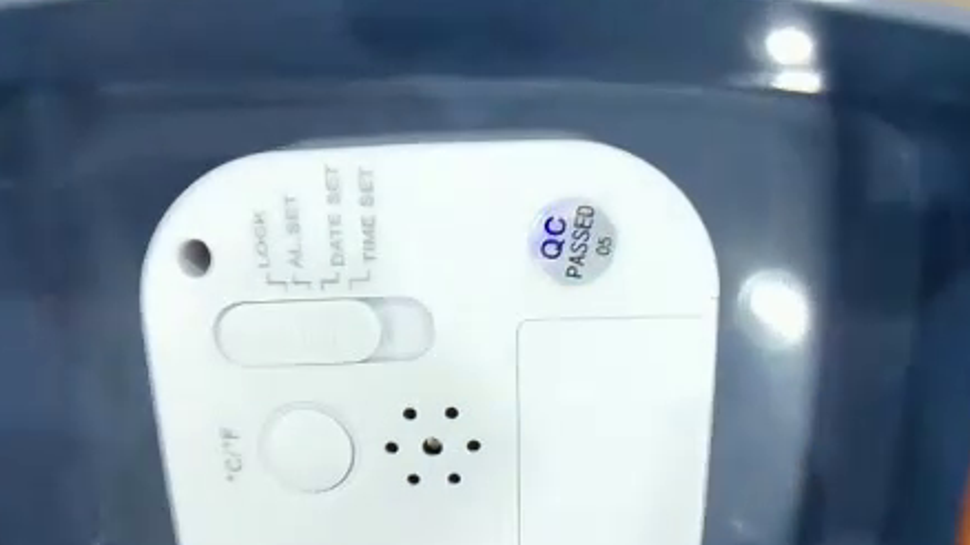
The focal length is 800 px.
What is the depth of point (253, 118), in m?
0.188
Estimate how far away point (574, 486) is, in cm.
9.6
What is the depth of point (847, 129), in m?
0.187
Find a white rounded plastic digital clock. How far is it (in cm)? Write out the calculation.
Location: (432, 353)
Endpoints: (171, 501), (704, 483)
Apparent size = sqrt((704 - 171)**2 + (501 - 483)**2) = 533 px
True size ~ 6.8 cm
Depth = focal length * true size / apparent size = 800 * 6.8 / 533 = 10.2 cm
